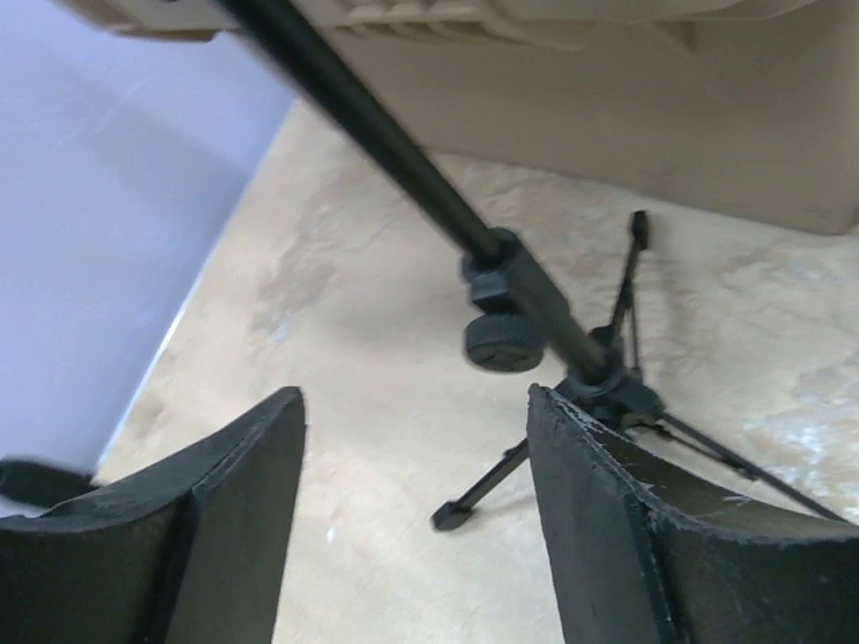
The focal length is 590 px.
| lateral correction for the tan case at [671, 121] | right |
| the tan case at [671, 121] forward distance from tips along the approach axis | 146mm |
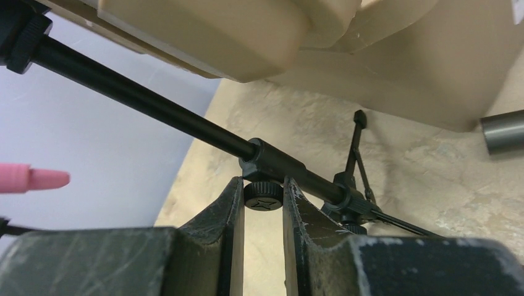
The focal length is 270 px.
| lateral correction for the black boom rod | left |
| the black boom rod forward distance from tips along the approach axis | 21mm |
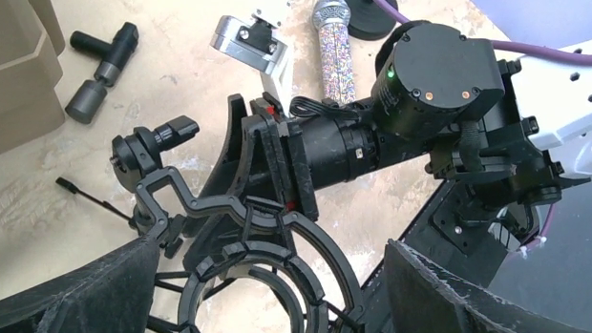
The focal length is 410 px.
| lateral correction for the silver glitter microphone | right |
| the silver glitter microphone forward distance from tips along the approach axis | 398mm |
